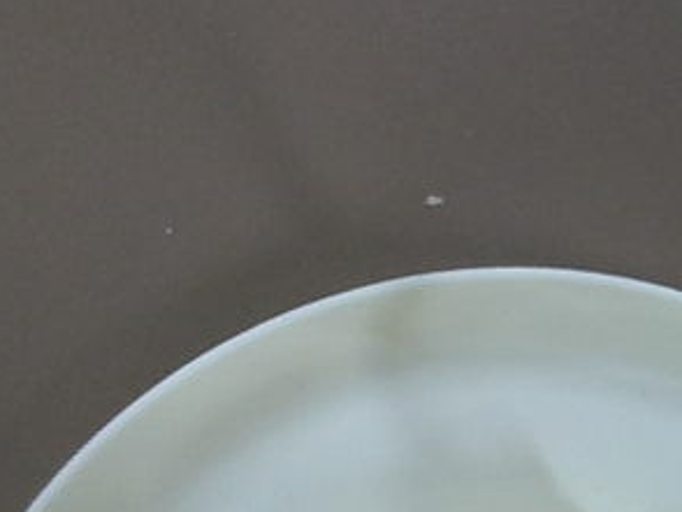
Give a pixel on the plate, and its distance along the optical axis in cm. Write "NOT_FOUND" for anything that's not in the picture.
=> <219, 510>, 18.6 cm
How far is the surface at <337, 269> from me, looking through this camera? [cm]
=> 19.5 cm
